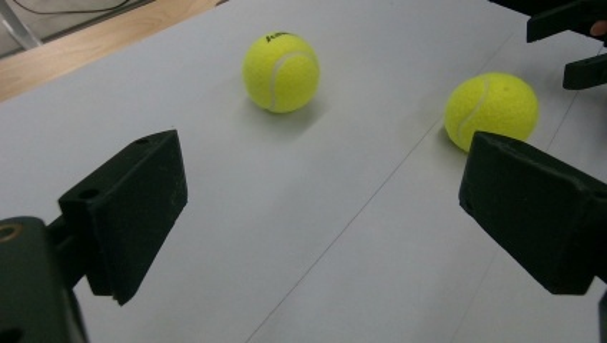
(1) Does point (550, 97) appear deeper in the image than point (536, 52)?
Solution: no
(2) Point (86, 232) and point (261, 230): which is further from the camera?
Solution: point (261, 230)
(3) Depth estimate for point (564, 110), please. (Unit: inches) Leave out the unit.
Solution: 12.4
